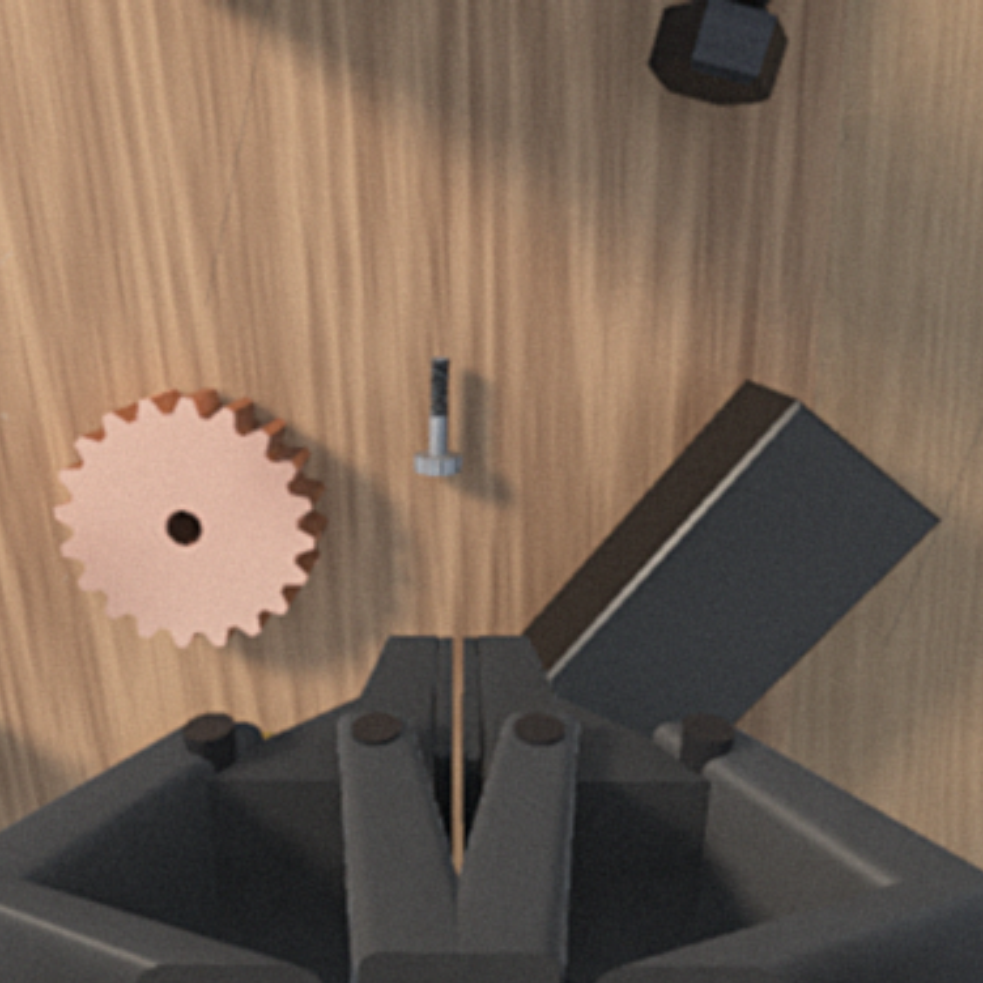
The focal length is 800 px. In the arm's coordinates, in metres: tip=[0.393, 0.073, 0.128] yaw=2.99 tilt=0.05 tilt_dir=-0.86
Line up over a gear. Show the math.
Gear: at (166, 542)
Spot straight below the gripper: (470, 537)
Error right in the image ≈ -0.059 m
Error up in the image ≈ 0.002 m
Image right, in the arm's axes = (cos(yaw), sin(yaw)) = (cos(2.99), sin(2.99)) = (-0.989, 0.151)
Image up, in the arm's axes = (-sin(yaw), cos(yaw)) = (-0.151, -0.989)
Move = error right * image right + error up * image up = -0.059 * (-0.989, 0.151) + 0.002 * (-0.151, -0.989) = (0.058, -0.011) m
Goal = tip + move = (0.393, 0.073) + (0.058, -0.011) = (0.451, 0.062) m
Length of the move = sqrt(0.058^2 + (-0.011)^2) = 0.059 m
Lined up before the move (within 0.02 m)? 0.059 >= 0.02, so no
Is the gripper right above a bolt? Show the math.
Bolt: at (437, 427)
Spot straight below the gripper: (470, 537)
Error right in the image ≈ -0.007 m
Error up in the image ≈ 0.024 m
Image right, in the arm's axes = (cos(yaw), sin(yaw)) = (cos(2.99), sin(2.99)) = (-0.989, 0.151)
Image up, in the arm's axes = (-sin(yaw), cos(yaw)) = (-0.151, -0.989)
Move = error right * image right + error up * image up = -0.007 * (-0.989, 0.151) + 0.024 * (-0.151, -0.989) = (0.003, -0.025) m
Goal = tip + move = (0.393, 0.073) + (0.003, -0.025) = (0.396, 0.048) m
Length of the move = sqrt(0.003^2 + (-0.025)^2) = 0.025 m
Lined up (within 0.02 m)? 0.025 >= 0.02, so no
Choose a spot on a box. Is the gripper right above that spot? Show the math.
Box: at (728, 568)
Spot straight below the gripper: (470, 537)
Error right in the image ≈ 0.045 m
Error up in the image ≈ 0.004 m
Image right, in the arm's axes = (cos(yaw), sin(yaw)) = (cos(2.99), sin(2.99)) = (-0.989, 0.151)
Image up, in the arm's axes = (-sin(yaw), cos(yaw)) = (-0.151, -0.989)
Move = error right * image right + error up * image up = 0.045 * (-0.989, 0.151) + 0.004 * (-0.151, -0.989) = (-0.045, 0.003) m
Goal = tip + move = (0.393, 0.073) + (-0.045, 0.003) = (0.348, 0.076) m
Length of the move = sqrt((-0.045)^2 + 0.003^2) = 0.045 m
Lined up (within 0.02 m)? 0.045 >= 0.02, so no
